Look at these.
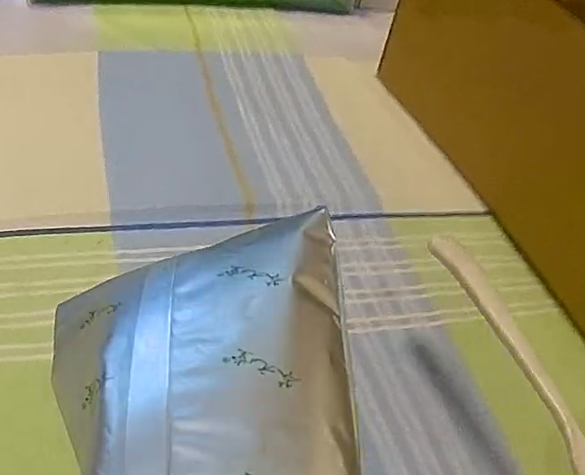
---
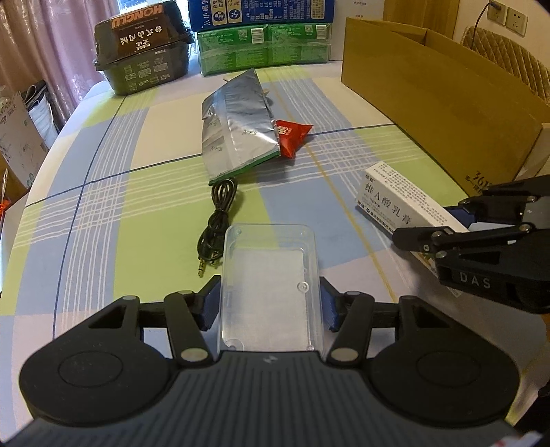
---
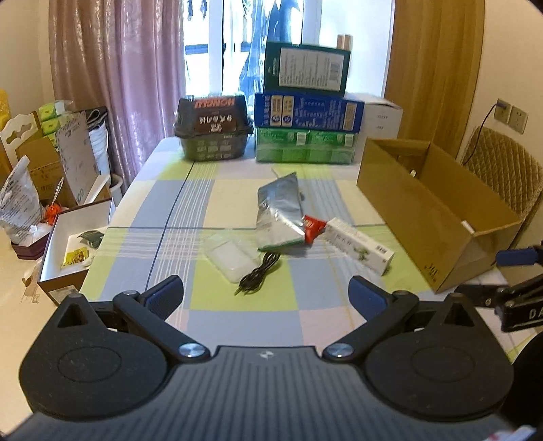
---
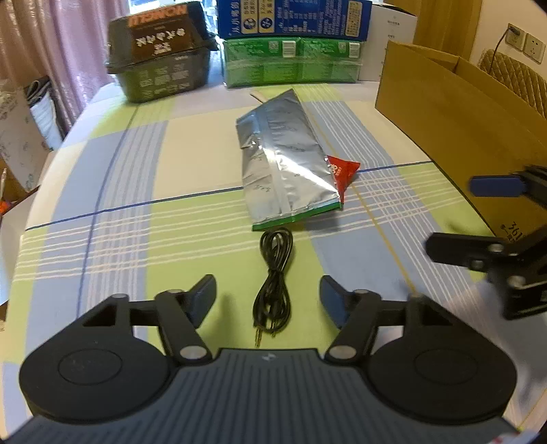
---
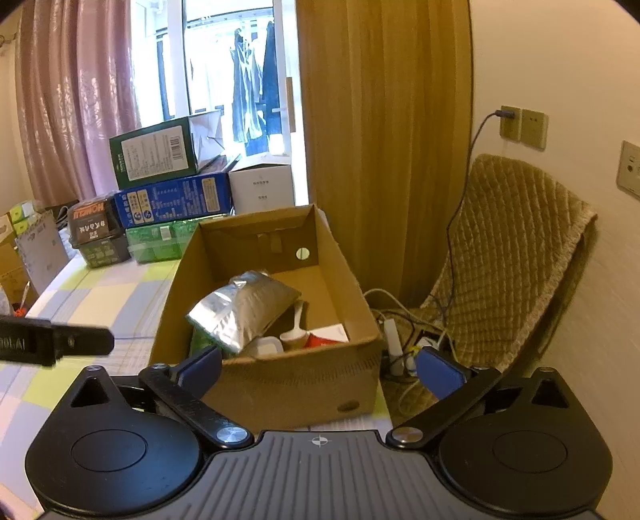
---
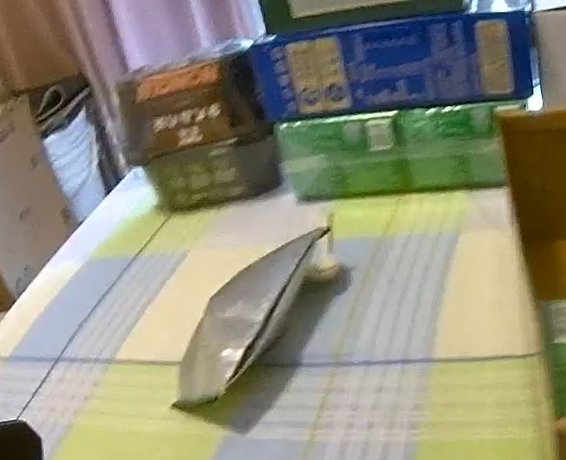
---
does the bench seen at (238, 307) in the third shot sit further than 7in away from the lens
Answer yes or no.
yes
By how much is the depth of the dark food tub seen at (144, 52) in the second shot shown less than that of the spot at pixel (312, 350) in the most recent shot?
6.2in
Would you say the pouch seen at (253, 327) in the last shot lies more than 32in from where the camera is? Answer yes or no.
no
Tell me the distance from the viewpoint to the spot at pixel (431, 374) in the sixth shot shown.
approx. 17.6in
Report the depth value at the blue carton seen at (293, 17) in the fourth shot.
approx. 13.0in
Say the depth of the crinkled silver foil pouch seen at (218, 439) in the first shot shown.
approx. 4.8in
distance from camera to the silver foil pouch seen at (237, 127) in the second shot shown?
approx. 9.7in
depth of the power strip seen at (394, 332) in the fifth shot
approx. 30.7in
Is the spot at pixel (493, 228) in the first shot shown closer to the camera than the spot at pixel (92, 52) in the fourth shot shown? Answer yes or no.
yes
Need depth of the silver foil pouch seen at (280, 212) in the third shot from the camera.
approx. 16.8in
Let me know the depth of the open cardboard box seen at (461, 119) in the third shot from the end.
approx. 8.9in
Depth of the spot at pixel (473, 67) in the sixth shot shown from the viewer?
approx. 23.2in
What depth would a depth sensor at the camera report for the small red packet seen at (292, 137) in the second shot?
approx. 10.8in
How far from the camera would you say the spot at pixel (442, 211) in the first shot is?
approx. 15.0in
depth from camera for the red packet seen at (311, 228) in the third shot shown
approx. 17.3in
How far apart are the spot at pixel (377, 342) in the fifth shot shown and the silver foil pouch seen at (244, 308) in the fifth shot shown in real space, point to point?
approx. 6.9in
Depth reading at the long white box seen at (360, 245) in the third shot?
approx. 15.2in
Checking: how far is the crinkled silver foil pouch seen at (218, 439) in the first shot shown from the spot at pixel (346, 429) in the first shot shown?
approx. 1.1in
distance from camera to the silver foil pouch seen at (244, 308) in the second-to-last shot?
approx. 14.0in
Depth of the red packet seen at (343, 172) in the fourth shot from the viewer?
approx. 10.0in
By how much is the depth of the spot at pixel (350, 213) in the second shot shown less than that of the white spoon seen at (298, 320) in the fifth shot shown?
8.0in
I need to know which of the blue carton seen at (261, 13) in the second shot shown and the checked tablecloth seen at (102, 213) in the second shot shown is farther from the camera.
the blue carton
